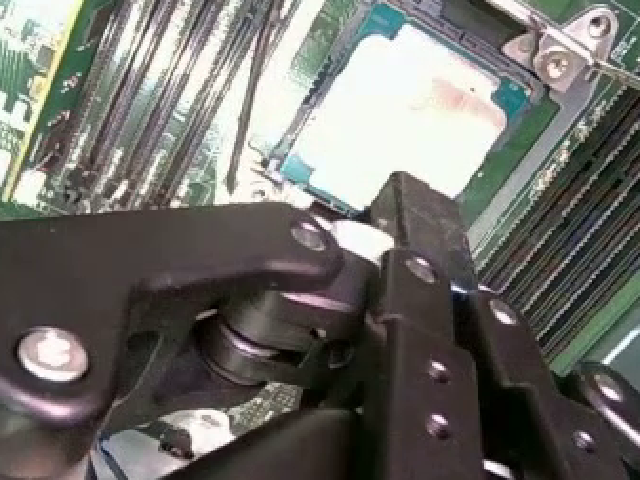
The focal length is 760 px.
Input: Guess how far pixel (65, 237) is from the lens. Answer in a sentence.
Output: It's roughly 3.6 inches from the lens.
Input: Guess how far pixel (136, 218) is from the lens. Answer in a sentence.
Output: It's roughly 4.0 inches from the lens.
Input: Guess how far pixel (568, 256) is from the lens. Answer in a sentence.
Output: It's roughly 8.6 inches from the lens.
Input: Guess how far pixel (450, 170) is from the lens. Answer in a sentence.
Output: It's roughly 7.9 inches from the lens.
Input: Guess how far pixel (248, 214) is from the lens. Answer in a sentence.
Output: It's roughly 4.5 inches from the lens.
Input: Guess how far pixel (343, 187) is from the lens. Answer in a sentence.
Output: It's roughly 8.1 inches from the lens.
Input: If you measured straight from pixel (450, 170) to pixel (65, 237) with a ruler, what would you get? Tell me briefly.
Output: Around 5.0 inches.
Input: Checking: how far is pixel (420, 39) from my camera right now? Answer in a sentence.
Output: The camera is 7.3 inches from pixel (420, 39).
